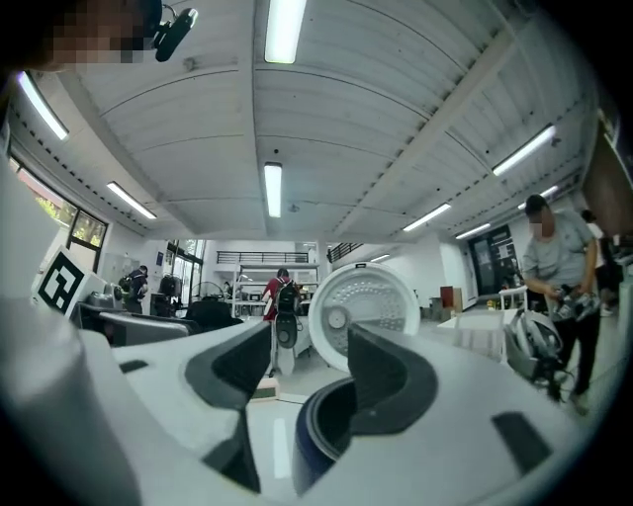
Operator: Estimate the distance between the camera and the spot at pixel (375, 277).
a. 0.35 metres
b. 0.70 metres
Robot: a
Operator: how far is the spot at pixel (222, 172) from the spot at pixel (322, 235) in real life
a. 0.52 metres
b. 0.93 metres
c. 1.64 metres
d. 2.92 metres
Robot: d
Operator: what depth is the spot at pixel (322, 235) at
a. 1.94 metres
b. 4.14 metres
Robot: b
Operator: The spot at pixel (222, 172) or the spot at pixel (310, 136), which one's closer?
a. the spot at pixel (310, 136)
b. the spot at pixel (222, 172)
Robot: a
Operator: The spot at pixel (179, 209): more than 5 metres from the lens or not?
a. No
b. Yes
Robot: a
